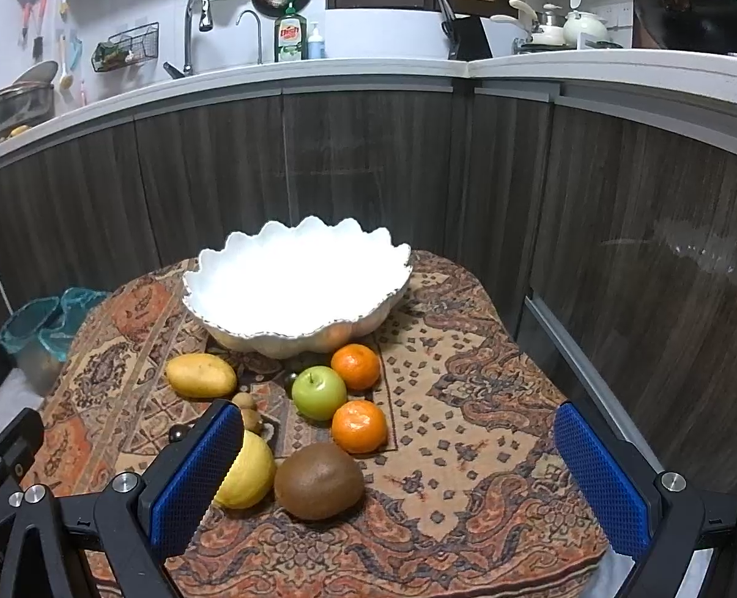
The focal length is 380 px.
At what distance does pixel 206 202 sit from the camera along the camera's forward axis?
0.882 meters

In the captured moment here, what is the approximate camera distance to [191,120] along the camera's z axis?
76.8cm

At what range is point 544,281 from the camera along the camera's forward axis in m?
0.556

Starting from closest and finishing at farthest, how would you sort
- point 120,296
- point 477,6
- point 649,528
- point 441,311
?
point 649,528 → point 441,311 → point 120,296 → point 477,6

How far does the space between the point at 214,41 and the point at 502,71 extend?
110.7 centimetres

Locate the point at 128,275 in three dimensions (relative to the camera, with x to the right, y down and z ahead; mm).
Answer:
(-724, -67, 968)

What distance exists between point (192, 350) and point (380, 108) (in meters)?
0.672

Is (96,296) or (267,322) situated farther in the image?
(96,296)

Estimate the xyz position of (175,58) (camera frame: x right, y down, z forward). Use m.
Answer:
(-0.768, -0.912, 1.098)

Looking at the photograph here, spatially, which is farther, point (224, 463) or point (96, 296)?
point (96, 296)

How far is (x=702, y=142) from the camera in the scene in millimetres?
207

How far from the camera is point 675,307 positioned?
0.898 ft

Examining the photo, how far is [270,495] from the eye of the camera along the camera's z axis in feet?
0.851

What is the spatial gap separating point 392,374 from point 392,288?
0.386 feet

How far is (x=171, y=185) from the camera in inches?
33.45

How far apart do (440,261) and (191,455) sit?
0.539m

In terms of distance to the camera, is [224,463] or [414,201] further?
[414,201]

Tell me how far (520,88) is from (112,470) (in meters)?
0.763

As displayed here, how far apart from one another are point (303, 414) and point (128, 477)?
0.911 ft

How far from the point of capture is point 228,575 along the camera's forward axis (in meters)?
0.197

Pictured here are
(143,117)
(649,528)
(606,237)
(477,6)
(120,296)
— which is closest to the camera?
(649,528)

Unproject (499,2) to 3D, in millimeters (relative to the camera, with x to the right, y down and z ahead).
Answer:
(508, -1217, 1119)

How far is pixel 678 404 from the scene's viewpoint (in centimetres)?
26.6
